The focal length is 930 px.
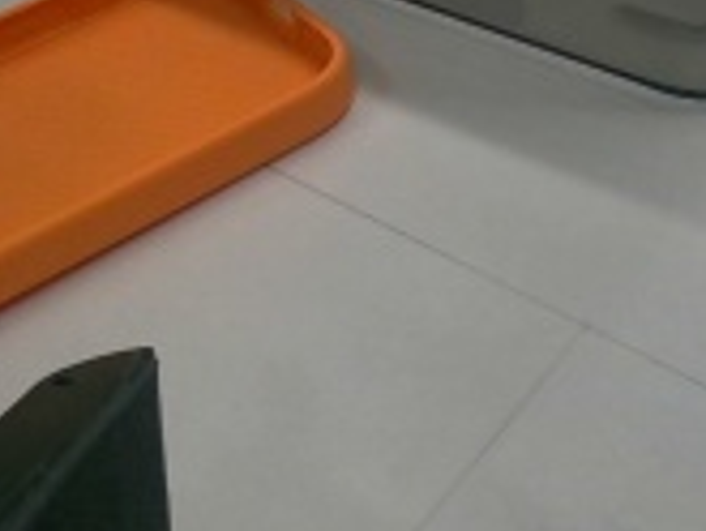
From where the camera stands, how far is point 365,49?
211 mm

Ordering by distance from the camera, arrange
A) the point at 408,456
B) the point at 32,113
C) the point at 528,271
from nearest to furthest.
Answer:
the point at 408,456 < the point at 528,271 < the point at 32,113

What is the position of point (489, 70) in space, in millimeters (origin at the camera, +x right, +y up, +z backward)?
(29, 41, -199)

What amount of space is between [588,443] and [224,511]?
56 millimetres

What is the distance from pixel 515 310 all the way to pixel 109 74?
0.11 meters

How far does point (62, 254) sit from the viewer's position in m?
0.18

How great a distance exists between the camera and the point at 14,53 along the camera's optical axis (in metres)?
0.23

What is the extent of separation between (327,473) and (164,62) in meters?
0.11

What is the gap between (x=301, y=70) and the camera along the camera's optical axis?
207 millimetres

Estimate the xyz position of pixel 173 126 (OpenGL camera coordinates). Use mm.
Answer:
(-37, 29, -201)

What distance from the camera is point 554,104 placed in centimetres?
18.9

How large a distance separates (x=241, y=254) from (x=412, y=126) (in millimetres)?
45

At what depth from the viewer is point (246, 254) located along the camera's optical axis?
17.6cm

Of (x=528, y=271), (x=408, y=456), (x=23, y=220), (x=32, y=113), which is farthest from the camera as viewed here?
(x=32, y=113)

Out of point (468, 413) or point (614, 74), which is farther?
point (614, 74)

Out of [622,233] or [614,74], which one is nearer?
[622,233]

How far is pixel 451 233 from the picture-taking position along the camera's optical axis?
0.562 ft

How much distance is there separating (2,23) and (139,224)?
0.244 feet

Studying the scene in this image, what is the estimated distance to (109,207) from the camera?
0.577 feet

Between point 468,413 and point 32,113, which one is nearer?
point 468,413

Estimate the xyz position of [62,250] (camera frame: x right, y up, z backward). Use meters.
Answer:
(-0.053, 0.002, -0.175)

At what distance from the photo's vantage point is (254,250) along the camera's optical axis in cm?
17.7

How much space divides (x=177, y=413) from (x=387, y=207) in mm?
55
